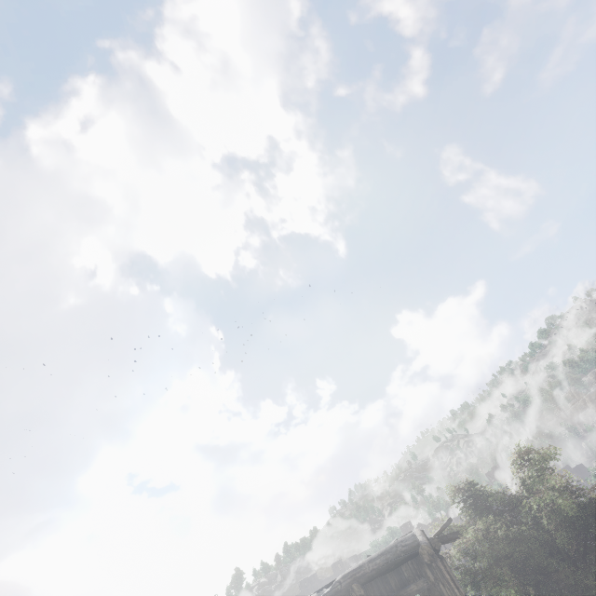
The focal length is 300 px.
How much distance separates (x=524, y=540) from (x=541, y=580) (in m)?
1.58

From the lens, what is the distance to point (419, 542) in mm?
8703

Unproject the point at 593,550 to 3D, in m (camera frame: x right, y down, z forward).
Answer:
(17.25, 14.75, 17.39)

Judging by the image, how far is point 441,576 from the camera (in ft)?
26.6

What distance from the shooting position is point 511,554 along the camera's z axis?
15.2m

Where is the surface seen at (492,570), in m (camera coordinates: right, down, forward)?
(10.29, 14.43, 15.79)

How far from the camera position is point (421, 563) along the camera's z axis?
8.41m

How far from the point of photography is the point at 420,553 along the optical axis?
8.48m

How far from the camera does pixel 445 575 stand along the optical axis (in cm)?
816

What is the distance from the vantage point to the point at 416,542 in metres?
8.69

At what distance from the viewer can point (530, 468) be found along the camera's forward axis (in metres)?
19.4

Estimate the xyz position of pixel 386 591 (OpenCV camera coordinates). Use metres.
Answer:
(2.47, 8.17, 8.29)

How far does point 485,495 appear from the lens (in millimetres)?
20734

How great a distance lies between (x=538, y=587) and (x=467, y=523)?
4473mm
